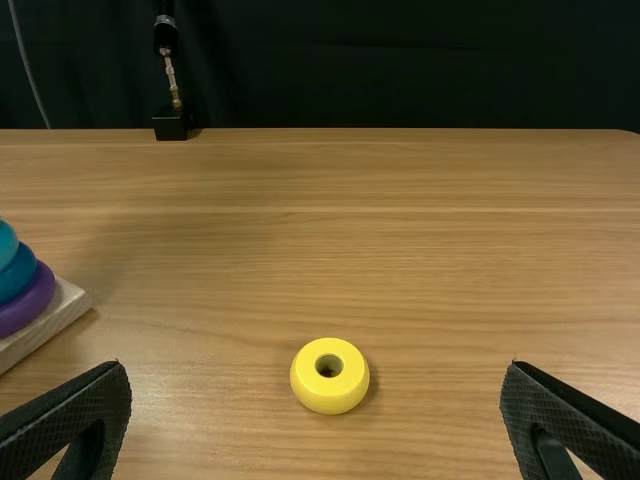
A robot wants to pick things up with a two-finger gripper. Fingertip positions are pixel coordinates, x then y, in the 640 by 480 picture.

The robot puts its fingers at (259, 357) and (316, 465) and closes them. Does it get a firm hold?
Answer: No

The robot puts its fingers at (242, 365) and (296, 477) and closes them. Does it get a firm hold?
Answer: No

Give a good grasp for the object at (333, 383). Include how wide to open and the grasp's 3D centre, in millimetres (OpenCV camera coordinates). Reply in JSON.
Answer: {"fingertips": [[274, 380], [384, 385]], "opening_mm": 70, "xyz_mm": [10, 90, 247]}

